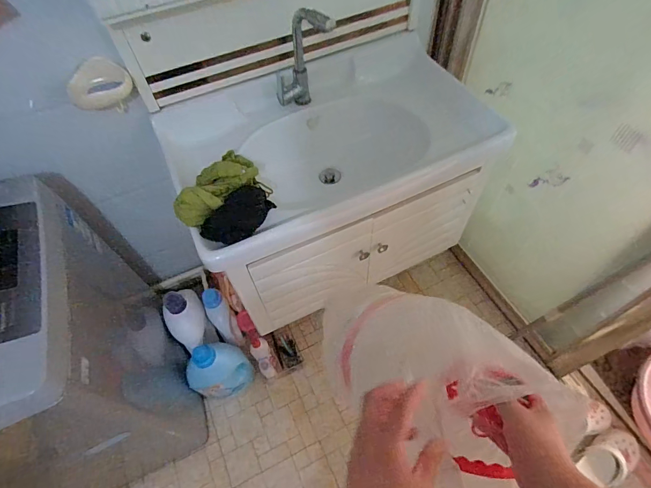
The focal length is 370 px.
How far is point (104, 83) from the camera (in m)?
0.787
